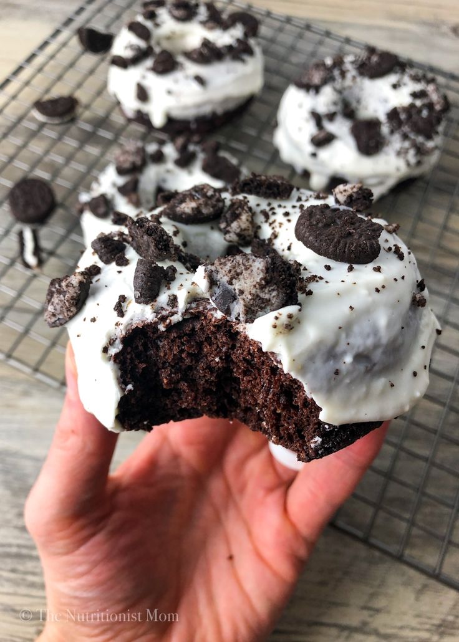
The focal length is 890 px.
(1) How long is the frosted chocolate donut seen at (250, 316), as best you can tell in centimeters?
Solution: 11.0cm
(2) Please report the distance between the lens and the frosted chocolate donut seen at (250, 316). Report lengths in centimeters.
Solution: 23.4cm
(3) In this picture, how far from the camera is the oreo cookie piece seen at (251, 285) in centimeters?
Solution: 23.3cm
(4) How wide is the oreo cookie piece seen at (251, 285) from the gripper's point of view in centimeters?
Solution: 2.3cm
